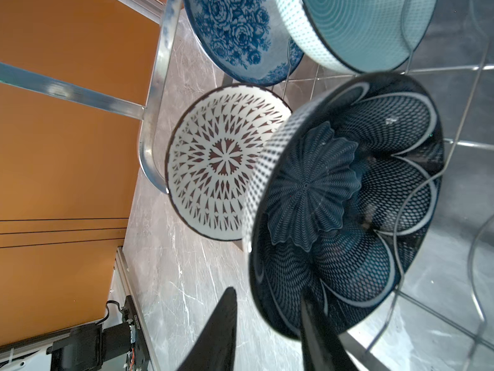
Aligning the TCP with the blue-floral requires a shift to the left.
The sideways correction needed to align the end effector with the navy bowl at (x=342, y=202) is 48 millimeters right.
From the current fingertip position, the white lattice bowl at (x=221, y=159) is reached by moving 45 millimeters left, 14 millimeters up and 120 millimeters forward.
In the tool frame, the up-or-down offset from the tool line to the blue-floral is 111 millimeters up.
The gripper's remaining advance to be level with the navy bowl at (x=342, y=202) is 56 millimeters.
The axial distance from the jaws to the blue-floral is 182 millimeters.
